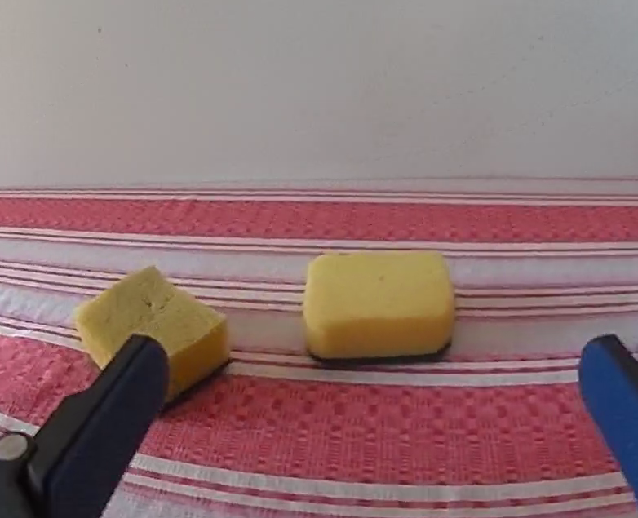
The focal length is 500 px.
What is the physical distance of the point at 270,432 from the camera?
8.19 inches

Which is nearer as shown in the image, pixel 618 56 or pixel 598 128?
pixel 618 56

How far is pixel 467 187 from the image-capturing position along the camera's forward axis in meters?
0.378

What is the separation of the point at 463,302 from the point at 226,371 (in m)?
0.131

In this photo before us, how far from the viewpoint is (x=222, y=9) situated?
33.6cm

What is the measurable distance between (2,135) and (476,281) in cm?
45.7

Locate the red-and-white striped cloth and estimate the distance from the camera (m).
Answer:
(352, 464), 0.191 m

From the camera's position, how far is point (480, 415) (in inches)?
8.02

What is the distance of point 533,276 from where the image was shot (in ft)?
0.911

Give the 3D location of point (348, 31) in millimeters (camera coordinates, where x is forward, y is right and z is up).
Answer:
(336, 19, 164)

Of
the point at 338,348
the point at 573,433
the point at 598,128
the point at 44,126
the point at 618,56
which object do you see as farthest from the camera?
the point at 44,126

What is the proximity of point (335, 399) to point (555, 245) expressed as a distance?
0.598 feet

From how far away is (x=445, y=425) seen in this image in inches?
7.95

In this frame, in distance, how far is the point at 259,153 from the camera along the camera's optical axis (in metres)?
0.402

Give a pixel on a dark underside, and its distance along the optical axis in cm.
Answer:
[380, 359], 23.9 cm

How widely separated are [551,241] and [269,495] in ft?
0.780

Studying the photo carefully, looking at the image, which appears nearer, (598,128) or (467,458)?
(467,458)

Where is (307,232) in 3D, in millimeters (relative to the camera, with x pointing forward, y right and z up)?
(342, -8, 18)

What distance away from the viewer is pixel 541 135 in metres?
0.361
